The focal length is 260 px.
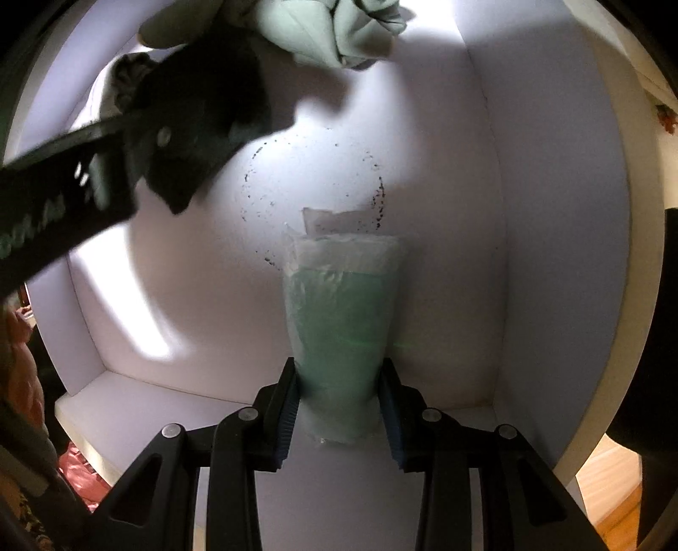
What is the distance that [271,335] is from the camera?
0.132 metres

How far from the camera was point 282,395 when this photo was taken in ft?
0.298

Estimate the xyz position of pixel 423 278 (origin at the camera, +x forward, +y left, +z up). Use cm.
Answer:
(11.2, -3.9, 0.7)

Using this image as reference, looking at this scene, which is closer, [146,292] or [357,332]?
[357,332]

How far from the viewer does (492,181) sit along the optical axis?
93 mm

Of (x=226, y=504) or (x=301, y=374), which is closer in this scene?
(x=226, y=504)

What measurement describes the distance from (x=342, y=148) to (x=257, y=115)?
4.4 centimetres

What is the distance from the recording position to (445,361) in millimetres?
123

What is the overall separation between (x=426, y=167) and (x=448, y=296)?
0.194ft

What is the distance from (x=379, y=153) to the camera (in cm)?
9.8

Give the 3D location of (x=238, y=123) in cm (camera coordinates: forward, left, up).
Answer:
(9.5, 4.5, 7.9)

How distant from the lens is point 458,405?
5.16 inches

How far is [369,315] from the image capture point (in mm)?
97

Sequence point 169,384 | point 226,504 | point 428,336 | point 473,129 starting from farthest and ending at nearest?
point 169,384
point 428,336
point 473,129
point 226,504

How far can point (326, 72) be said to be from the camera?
0.285 ft

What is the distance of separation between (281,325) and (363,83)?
124mm

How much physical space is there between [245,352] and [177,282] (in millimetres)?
58
